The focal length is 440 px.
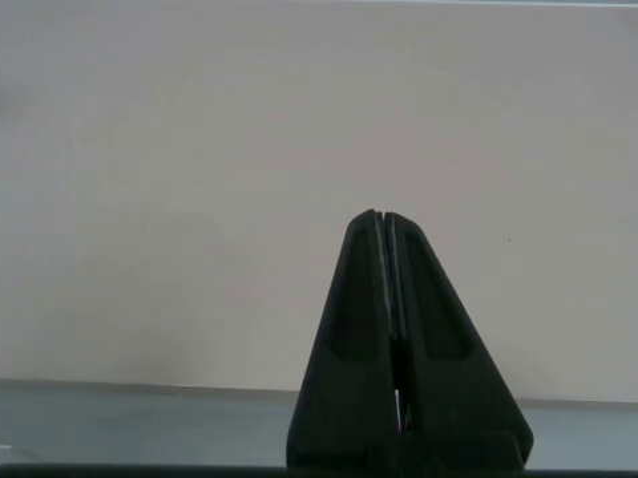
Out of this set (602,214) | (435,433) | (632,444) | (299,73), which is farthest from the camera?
(299,73)

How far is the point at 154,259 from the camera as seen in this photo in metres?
0.33

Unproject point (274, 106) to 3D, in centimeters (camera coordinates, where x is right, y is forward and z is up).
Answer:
(-4.3, 42.6, 12.9)

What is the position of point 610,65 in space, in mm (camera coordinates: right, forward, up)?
(308, 433, 184)

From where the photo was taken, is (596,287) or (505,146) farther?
(505,146)

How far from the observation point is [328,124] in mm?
407

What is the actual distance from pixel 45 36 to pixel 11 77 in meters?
0.08

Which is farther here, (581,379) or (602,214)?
(602,214)

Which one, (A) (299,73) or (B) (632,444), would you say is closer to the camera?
(B) (632,444)

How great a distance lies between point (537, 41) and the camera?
469mm

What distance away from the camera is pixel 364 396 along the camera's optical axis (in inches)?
2.62

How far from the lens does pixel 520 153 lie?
0.37m

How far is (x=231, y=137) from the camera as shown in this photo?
15.89 inches

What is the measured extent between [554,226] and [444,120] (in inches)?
5.72

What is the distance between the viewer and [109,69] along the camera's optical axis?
19.10 inches

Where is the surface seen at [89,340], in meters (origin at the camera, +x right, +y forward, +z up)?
(-0.151, 0.297, -0.067)

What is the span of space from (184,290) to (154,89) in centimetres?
24.9

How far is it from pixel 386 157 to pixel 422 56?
16.6 cm

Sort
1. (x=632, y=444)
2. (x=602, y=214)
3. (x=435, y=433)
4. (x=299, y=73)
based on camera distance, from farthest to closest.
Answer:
(x=299, y=73) → (x=602, y=214) → (x=632, y=444) → (x=435, y=433)

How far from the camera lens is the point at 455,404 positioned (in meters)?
0.06

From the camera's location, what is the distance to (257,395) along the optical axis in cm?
26.4

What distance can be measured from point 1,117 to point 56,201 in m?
0.15

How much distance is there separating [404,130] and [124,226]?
0.827 ft
